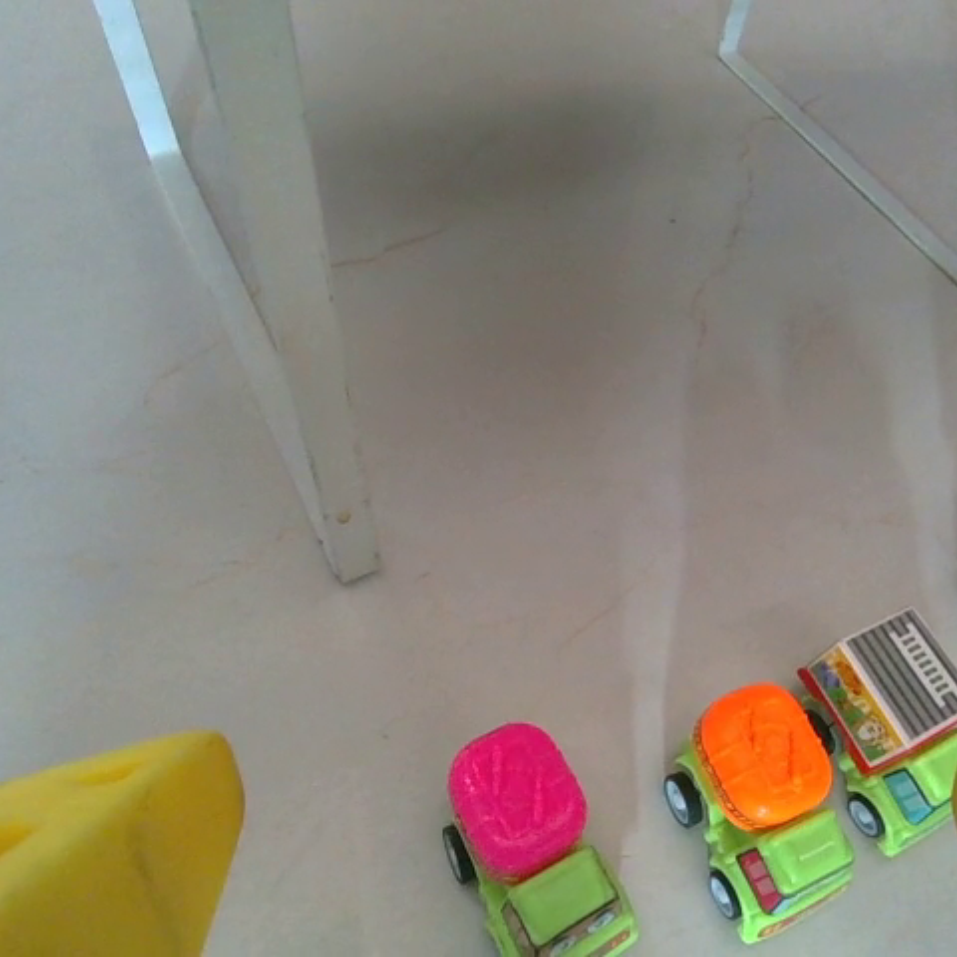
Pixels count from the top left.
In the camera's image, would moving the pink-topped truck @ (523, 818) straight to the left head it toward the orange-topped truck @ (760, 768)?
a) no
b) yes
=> a) no
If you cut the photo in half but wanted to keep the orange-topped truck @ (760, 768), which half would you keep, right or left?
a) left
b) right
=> b) right
